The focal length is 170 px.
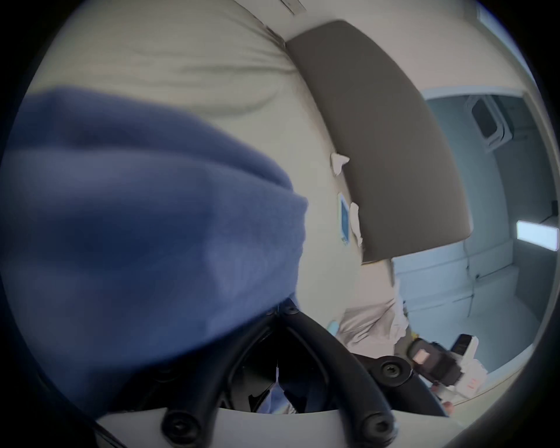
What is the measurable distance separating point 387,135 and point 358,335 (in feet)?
2.84

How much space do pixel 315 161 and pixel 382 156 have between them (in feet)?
1.26

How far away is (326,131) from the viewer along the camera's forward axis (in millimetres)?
558

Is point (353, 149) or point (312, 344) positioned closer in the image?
point (312, 344)

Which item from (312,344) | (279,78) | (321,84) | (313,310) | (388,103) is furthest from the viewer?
(321,84)

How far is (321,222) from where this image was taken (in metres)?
0.28

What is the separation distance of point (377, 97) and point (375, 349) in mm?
1150

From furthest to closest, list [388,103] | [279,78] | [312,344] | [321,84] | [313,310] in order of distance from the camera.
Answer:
1. [321,84]
2. [388,103]
3. [279,78]
4. [313,310]
5. [312,344]

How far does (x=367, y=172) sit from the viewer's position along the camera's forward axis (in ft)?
1.84

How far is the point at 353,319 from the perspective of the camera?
64.3 cm

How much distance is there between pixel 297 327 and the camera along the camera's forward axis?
7.3cm

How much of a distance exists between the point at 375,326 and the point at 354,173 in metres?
0.68

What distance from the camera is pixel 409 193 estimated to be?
47.9cm

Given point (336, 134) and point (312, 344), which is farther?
point (336, 134)

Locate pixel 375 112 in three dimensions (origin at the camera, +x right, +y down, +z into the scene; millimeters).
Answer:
(385, -455, 501)

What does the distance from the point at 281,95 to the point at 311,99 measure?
39.9 cm

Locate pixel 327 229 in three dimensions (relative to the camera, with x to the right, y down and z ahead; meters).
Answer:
(0.087, 0.010, 0.302)

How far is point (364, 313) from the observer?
2.075ft

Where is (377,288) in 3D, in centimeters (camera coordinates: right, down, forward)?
(42.6, 27.9, 61.6)

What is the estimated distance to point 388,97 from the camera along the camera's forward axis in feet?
1.49

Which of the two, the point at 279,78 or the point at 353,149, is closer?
the point at 279,78

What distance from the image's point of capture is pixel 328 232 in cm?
30.2

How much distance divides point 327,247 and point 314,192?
10.0cm
